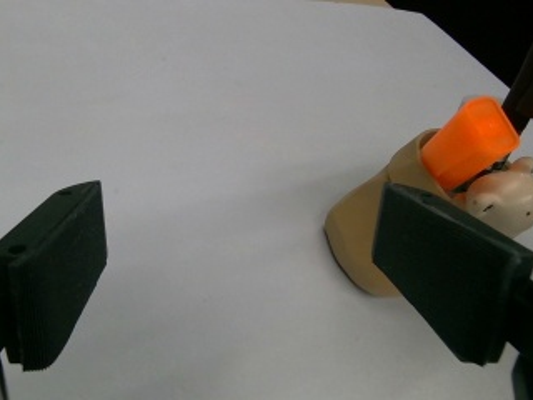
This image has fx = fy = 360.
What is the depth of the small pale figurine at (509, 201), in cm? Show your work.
Physical span ~ 2.5 cm
Edge pixels: (491, 174), (527, 228)
Span in pixels = sqrt((527 - 491)**2 + (228 - 174)**2) = 65 px
Depth = focal length * physical span / span in pixels = 360 * 2.5 / 65 = 13.8 cm
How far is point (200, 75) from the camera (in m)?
0.295
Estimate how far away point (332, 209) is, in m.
0.229
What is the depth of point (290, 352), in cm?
18.3
